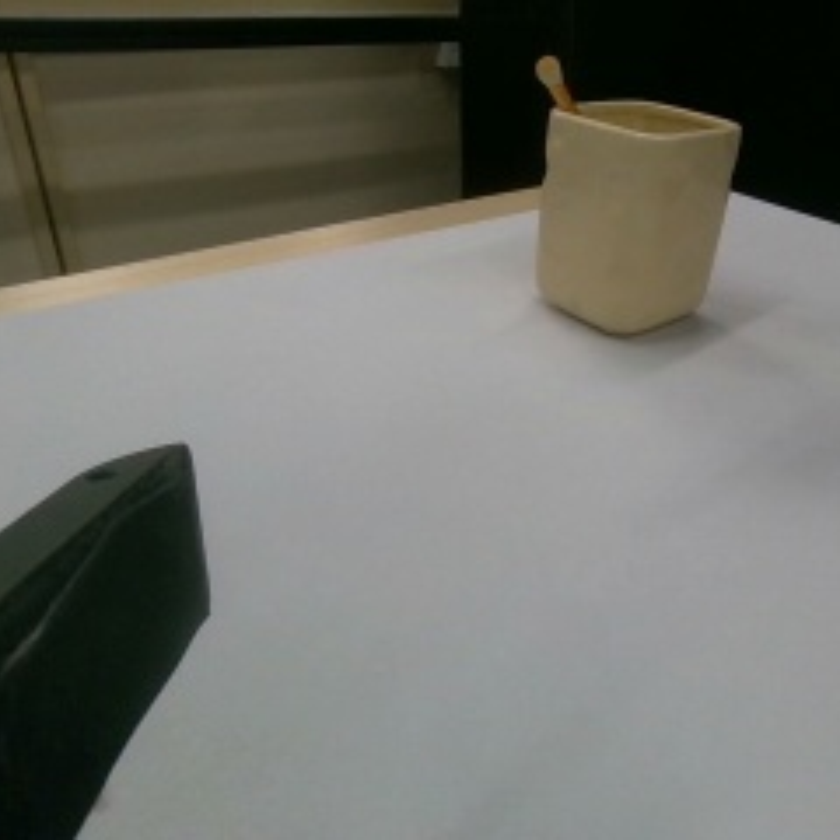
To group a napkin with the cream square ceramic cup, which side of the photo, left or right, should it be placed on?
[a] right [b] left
[a]
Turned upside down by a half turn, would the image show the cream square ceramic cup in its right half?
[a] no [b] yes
[a]
